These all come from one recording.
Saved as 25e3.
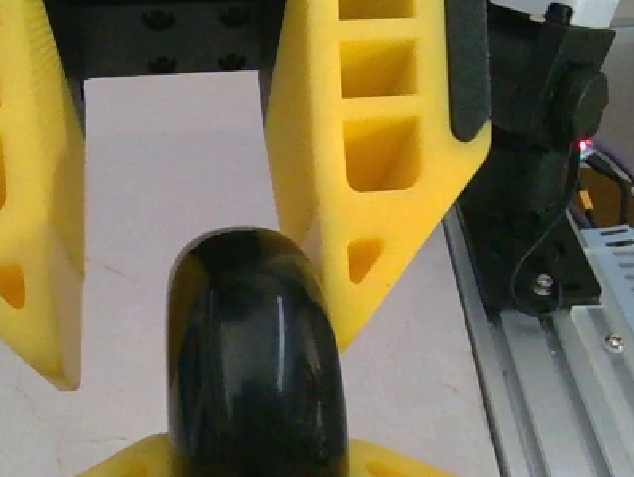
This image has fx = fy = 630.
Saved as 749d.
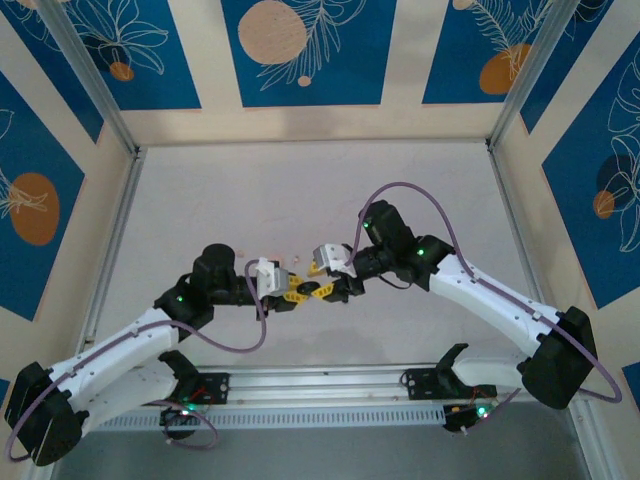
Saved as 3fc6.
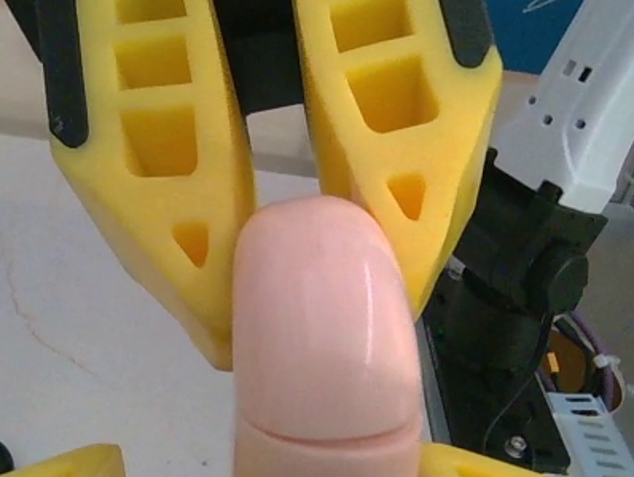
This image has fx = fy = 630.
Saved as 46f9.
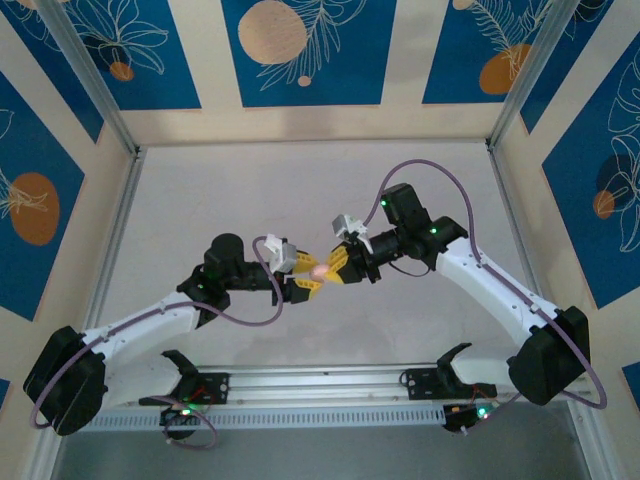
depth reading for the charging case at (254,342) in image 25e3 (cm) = 6.4
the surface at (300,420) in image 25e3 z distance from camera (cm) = 6.1
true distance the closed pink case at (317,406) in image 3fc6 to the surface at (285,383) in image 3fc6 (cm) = 0.4
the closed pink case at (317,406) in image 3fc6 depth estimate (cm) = 6.4
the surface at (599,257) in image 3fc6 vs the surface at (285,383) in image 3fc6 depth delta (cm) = 56.3
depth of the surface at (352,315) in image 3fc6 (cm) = 6.6
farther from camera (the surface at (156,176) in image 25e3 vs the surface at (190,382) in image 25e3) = surface at (156,176) in image 25e3
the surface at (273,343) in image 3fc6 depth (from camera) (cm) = 6.6
